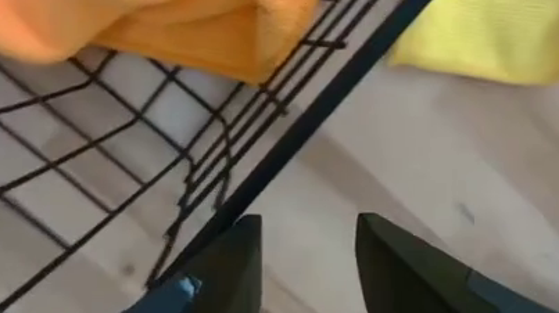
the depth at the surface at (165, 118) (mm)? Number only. 222
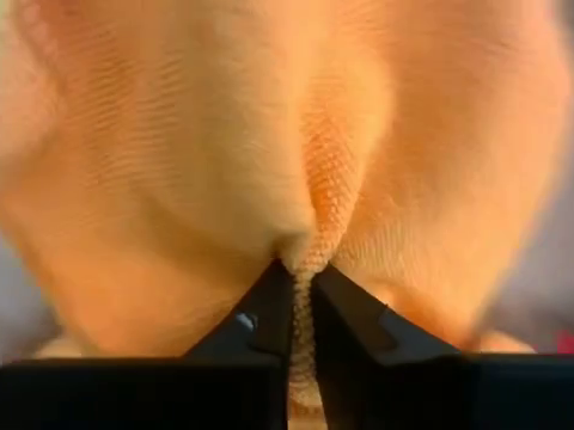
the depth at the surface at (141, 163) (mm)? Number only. 102
